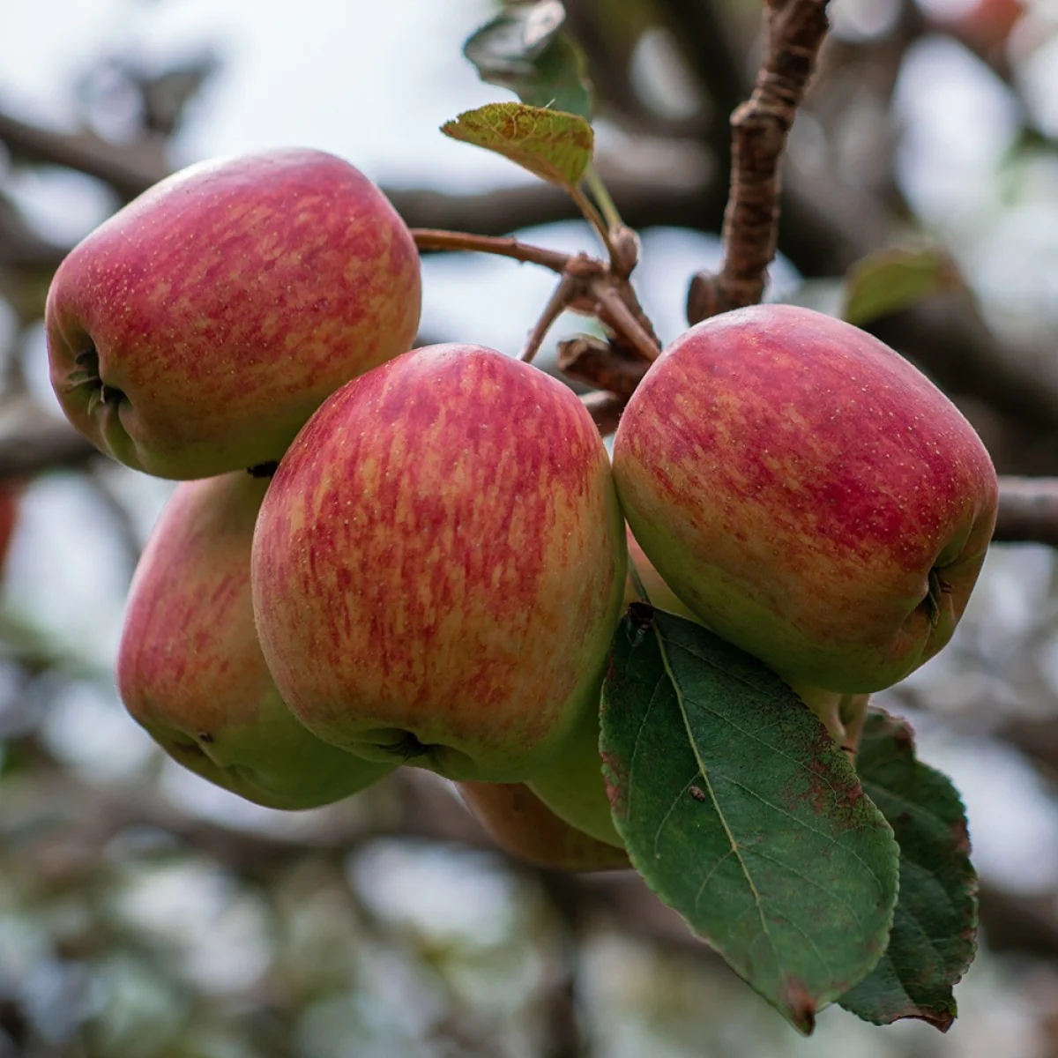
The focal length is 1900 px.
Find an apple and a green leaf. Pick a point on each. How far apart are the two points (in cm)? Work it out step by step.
Apple: pixel (443, 564), depth ≈ 31.0 cm
Green leaf: pixel (744, 813), depth ≈ 31.7 cm
Offset in the image plane ≈ 6.5 cm
Depth offset = 31.7 − 31.0 = 0.7 cm
Total distance = √(offset in the image plane² + depth offset²) = √(6.5² + 0.7²) = 6.5 cm
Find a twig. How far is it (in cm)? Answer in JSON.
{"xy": [490, 247], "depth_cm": 38.7}
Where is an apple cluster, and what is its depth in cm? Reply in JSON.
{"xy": [472, 506], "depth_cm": 31.4}
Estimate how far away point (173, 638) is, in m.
0.357
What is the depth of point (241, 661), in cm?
35.4
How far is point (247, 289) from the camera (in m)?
0.339
